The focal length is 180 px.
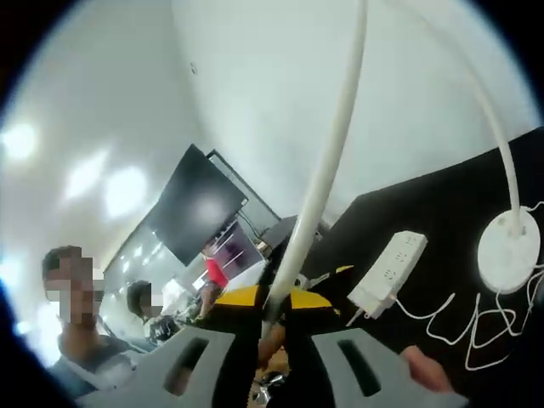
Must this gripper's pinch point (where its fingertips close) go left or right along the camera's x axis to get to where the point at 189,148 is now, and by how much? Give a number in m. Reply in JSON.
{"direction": "left", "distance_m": 0.384}

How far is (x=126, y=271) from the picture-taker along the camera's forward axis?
230.6cm

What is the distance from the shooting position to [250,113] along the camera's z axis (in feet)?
3.624

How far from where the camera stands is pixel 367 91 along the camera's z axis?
423mm

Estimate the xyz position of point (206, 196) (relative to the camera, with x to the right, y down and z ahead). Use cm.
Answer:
(-29.5, -3.6, 76.3)

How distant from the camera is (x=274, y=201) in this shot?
2315 mm

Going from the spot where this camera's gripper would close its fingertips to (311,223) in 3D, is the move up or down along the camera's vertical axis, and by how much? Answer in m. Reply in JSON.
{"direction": "up", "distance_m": 0.045}

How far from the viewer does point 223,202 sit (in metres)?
0.756

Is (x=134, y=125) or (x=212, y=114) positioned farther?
(x=212, y=114)

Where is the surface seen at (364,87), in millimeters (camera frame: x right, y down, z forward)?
(286, -370, 420)

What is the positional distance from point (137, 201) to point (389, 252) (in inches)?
106.96

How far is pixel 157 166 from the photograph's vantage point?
194.4 cm

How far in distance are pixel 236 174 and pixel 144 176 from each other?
1404mm

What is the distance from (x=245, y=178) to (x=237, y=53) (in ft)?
6.615

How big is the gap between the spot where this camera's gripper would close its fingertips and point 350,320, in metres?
0.294

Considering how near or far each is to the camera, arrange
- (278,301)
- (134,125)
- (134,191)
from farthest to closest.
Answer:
(134,191) > (134,125) > (278,301)

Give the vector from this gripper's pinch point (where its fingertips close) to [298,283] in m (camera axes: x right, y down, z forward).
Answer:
(0.053, 0.141, 0.289)

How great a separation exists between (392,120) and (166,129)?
2064 mm

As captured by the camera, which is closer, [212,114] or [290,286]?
[290,286]

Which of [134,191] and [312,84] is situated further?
[134,191]

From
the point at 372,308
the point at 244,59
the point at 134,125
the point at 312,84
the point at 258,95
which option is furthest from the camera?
the point at 134,125

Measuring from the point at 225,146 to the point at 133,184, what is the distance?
51.46 inches

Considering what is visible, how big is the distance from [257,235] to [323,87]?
8.053 ft

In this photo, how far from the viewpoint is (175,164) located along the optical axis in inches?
88.48

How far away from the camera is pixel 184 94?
1445mm

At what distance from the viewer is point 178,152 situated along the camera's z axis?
2.129m

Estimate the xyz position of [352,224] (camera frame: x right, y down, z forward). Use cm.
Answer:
(32.0, 8.0, 67.4)
